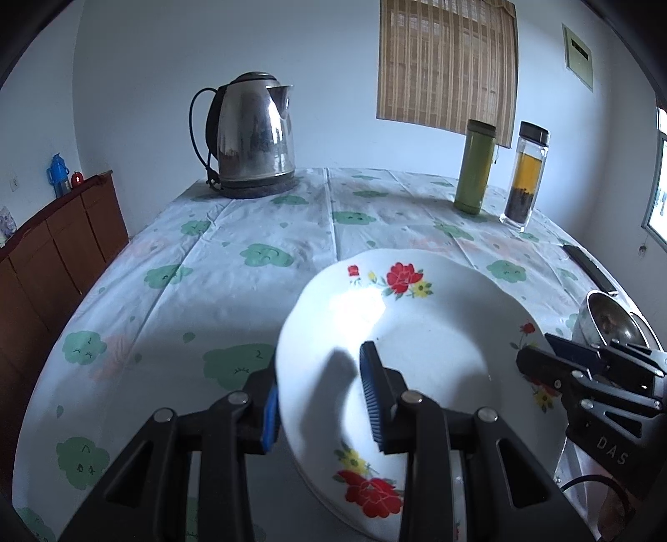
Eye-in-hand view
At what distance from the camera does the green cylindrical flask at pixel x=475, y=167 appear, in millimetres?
~375 mm

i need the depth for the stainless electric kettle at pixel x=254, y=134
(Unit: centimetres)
~38.8 cm

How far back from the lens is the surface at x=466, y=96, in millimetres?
~1255 mm

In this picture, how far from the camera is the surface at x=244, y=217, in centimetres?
~36.3 cm

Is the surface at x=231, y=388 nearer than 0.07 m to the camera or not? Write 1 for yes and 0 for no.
0

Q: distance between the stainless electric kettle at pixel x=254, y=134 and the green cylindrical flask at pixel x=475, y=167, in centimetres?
~40.9 cm

